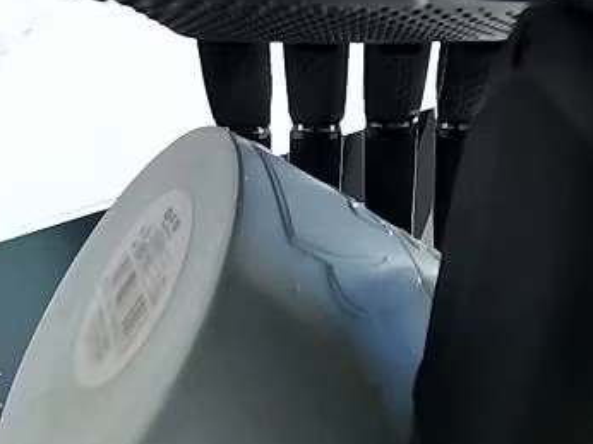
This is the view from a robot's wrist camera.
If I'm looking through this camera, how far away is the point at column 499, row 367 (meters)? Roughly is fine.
0.05 m
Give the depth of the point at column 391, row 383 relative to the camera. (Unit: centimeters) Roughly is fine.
7 cm
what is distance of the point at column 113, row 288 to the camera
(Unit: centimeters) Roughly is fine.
9 cm
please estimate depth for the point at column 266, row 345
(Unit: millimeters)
72 mm
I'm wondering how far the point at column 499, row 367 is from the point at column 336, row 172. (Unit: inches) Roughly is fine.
4 in
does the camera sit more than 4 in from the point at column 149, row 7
No
